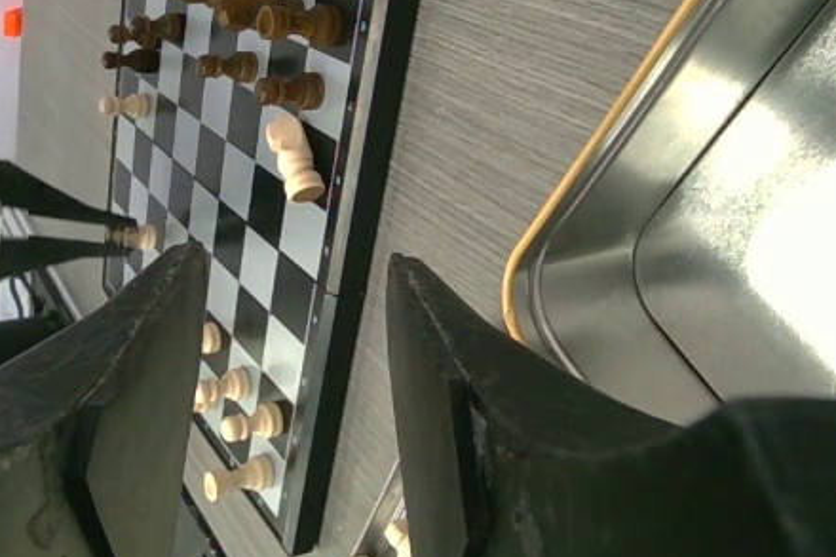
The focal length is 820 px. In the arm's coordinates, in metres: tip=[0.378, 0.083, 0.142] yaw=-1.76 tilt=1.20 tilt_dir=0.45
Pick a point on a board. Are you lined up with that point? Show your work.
Board: pixel (198, 187)
Spot straight below the gripper: (693, 232)
Offset right in the image ≈ -0.286 m
Offset up in the image ≈ 0.000 m
Image right, in the arm's axes = (cos(yaw), sin(yaw)) = (cos(-1.76), sin(-1.76)) = (-0.188, -0.982)
Image up, in the arm's axes = (-sin(yaw), cos(yaw)) = (0.982, -0.188)
Move = offset right × image right + offset up × image up = -0.286 × (-0.188, -0.982) + 0.000 × (0.982, -0.188) = (0.054, 0.281) m
Target = tip + move = (0.378, 0.083) + (0.054, 0.281) = (0.432, 0.364) m
Length of the move = √(0.054² + 0.281²) = 0.286 m
Lined up (within 0.02 m)? 0.286 ≥ 0.02, so no
